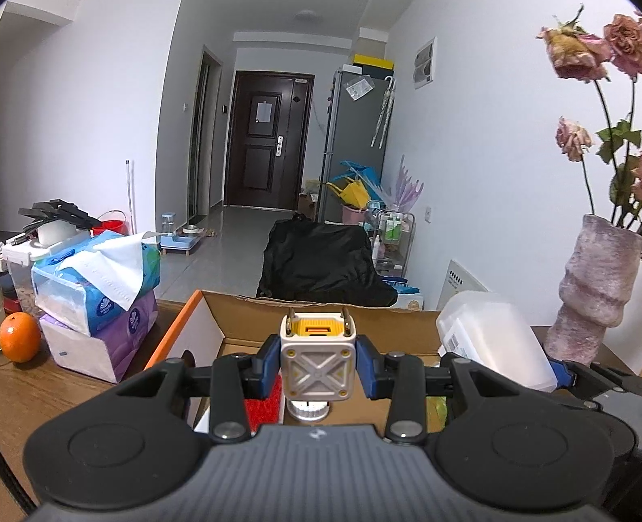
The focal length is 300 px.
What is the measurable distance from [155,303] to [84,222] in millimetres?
148

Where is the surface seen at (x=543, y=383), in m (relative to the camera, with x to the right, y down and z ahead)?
(0.139, 0.076, 0.140)

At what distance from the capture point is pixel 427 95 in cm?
173.7

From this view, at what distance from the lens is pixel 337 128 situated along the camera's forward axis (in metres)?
2.654

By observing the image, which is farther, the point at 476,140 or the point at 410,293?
the point at 410,293

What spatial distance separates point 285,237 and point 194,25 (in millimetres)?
2562

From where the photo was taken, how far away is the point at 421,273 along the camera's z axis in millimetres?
1727

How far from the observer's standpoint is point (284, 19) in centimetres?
296.8

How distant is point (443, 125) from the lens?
4.980 ft

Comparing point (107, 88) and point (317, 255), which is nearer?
point (317, 255)

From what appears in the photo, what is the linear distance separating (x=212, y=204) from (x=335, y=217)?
212.9 cm

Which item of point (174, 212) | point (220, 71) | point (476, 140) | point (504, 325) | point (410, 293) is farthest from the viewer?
point (220, 71)

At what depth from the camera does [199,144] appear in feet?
10.965

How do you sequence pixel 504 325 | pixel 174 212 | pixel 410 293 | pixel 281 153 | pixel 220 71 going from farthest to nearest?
pixel 281 153
pixel 220 71
pixel 174 212
pixel 410 293
pixel 504 325

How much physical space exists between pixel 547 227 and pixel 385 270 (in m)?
1.285

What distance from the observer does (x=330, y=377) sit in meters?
0.141

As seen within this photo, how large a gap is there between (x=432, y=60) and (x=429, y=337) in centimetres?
196.0

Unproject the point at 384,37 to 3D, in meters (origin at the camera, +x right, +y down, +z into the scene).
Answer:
(0.744, -2.619, 2.794)

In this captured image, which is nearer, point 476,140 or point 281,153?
point 476,140

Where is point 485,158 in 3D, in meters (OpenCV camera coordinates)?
(0.710, -0.445, 1.119)

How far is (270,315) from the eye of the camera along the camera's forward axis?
1.141 ft

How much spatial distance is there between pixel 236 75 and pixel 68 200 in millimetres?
3017

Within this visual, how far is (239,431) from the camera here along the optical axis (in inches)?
2.30
